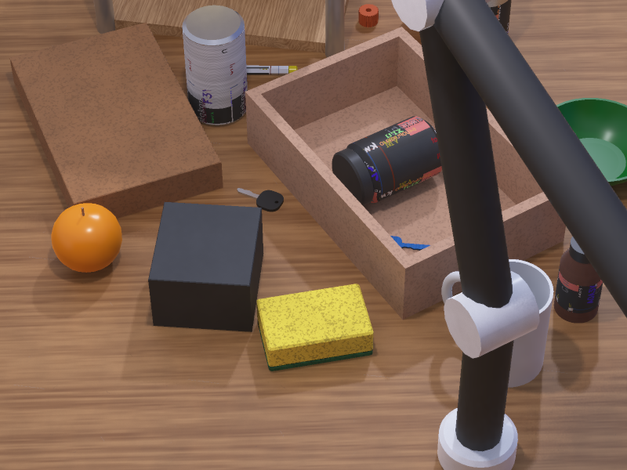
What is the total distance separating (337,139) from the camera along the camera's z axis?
1.831 m

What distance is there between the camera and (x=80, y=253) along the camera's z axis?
1.660 m

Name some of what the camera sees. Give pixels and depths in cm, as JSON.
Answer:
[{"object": "box", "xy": [116, 122], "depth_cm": 179.9}, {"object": "gear", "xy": [368, 16], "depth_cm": 195.5}]

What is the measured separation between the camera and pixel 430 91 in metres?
1.295

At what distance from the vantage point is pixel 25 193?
1780 millimetres

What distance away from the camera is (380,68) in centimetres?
185.6

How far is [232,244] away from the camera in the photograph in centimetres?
163.4

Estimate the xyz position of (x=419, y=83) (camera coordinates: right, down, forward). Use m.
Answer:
(0.116, -0.166, 1.841)

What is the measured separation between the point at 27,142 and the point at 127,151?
0.135m

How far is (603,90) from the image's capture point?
6.196ft

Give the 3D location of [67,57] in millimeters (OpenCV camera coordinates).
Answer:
(-274, -198, 1873)

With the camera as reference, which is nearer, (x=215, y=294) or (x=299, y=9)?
(x=215, y=294)

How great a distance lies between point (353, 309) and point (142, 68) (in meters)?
0.417

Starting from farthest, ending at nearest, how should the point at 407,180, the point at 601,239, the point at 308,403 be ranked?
1. the point at 407,180
2. the point at 308,403
3. the point at 601,239

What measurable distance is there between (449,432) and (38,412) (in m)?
0.387

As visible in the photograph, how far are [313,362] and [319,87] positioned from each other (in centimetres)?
34.9

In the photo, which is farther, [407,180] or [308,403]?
[407,180]

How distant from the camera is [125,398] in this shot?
1591 mm
